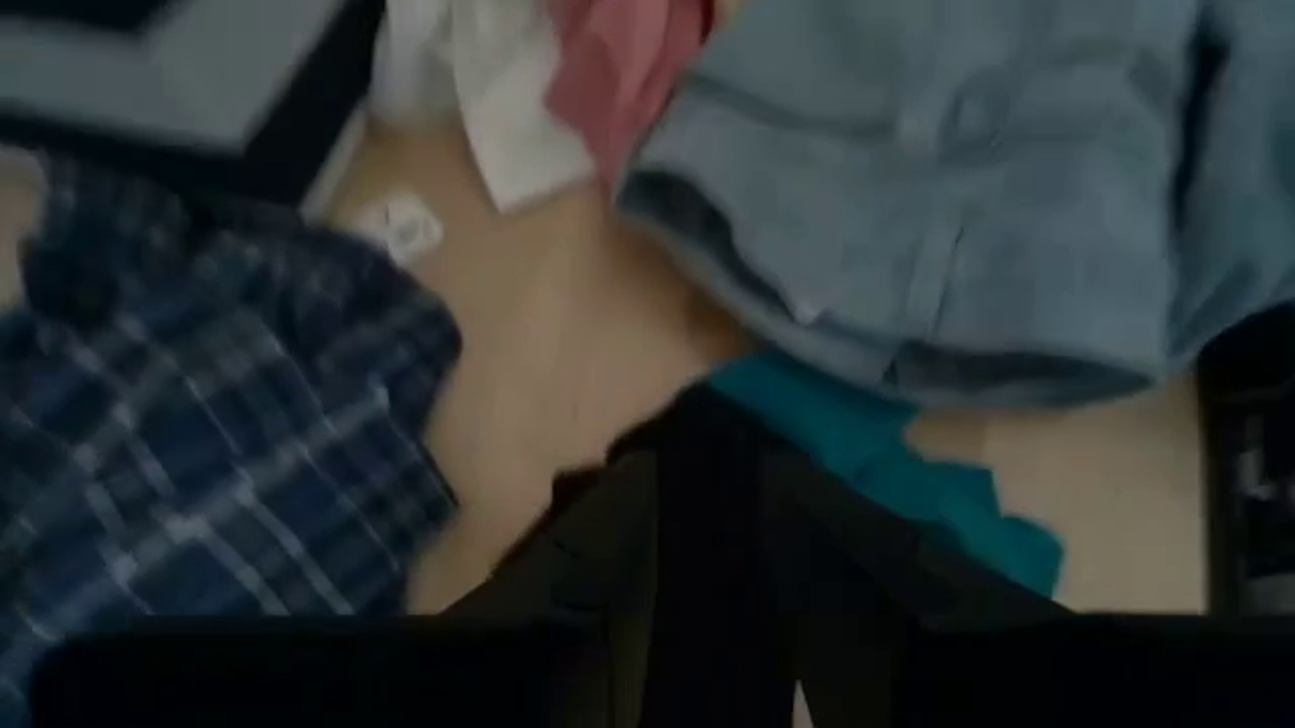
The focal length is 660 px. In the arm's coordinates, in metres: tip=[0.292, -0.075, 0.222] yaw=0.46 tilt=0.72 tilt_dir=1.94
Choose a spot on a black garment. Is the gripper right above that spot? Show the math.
Black garment: pixel (688, 567)
Spot straight below the gripper: (638, 574)
Gap right in the picture: about 0.022 m
Gap up in the picture: about 0.002 m
Picture right, in the arm's axes = (cos(yaw), sin(yaw)) = (cos(0.46), sin(0.46)) = (0.896, 0.444)
Picture up, in the arm's axes = (-sin(yaw), cos(yaw)) = (-0.444, 0.896)
Move = gap right * picture right + gap up * picture up = 0.022 * (0.896, 0.444) + 0.002 * (-0.444, 0.896) = (0.019, 0.012) m
Goal = tip + move = (0.292, -0.075) + (0.019, 0.012) = (0.311, -0.063) m
Length of the move = sqrt(0.019^2 + 0.012^2) = 0.022 m
Lined up (within 0.02 m)? 0.022 >= 0.02, so no
